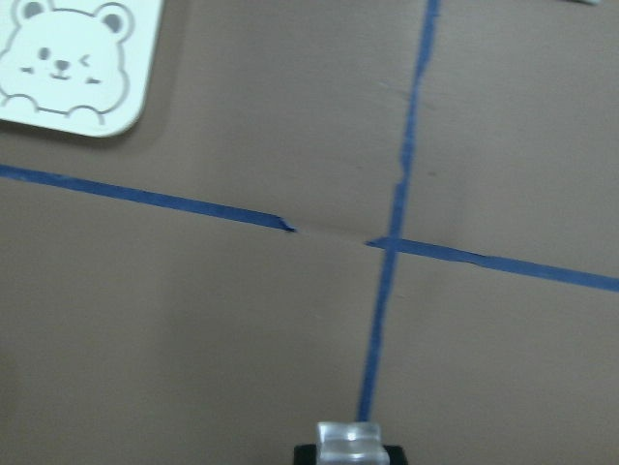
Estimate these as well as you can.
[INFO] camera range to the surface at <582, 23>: 34 centimeters
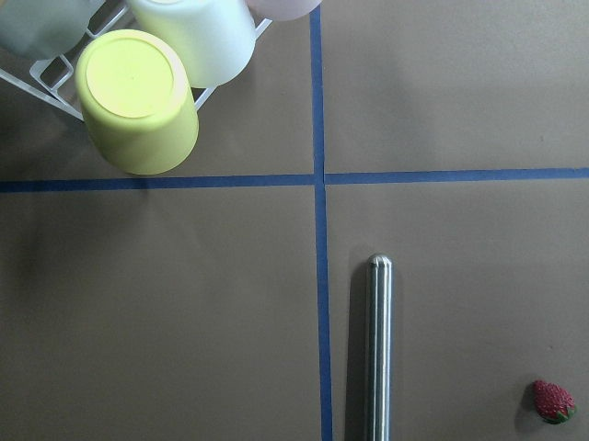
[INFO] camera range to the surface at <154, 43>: 23 centimeters
